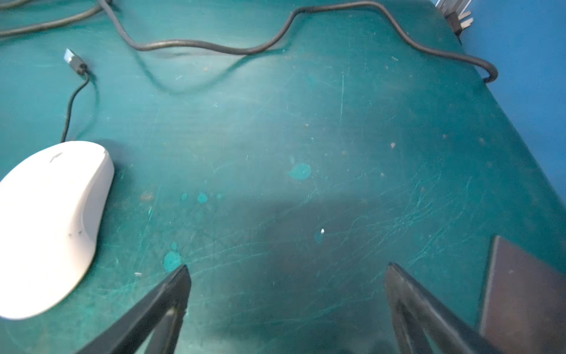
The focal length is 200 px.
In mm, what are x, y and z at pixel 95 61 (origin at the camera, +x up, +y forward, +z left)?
(115, 231, 220)

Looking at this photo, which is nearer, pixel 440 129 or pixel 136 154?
pixel 136 154

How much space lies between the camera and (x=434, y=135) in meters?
0.216

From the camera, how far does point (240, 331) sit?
13.1 cm

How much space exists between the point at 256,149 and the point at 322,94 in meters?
0.103

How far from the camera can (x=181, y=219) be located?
0.526 ft

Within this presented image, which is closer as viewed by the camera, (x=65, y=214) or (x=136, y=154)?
(x=65, y=214)

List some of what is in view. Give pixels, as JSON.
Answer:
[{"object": "thin black cable", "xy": [70, 103]}]

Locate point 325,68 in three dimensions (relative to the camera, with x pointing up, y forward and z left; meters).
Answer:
(0.117, 0.253, -0.054)

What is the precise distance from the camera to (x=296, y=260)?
0.152 meters

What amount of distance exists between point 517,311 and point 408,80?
0.229 meters

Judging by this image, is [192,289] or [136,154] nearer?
[192,289]

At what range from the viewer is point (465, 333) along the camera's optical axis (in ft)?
0.169

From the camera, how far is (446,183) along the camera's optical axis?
19.1 cm

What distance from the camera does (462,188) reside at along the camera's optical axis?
189 mm

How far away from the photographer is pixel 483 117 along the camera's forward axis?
0.234 meters

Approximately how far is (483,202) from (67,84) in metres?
0.435

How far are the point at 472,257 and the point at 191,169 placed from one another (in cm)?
24.7
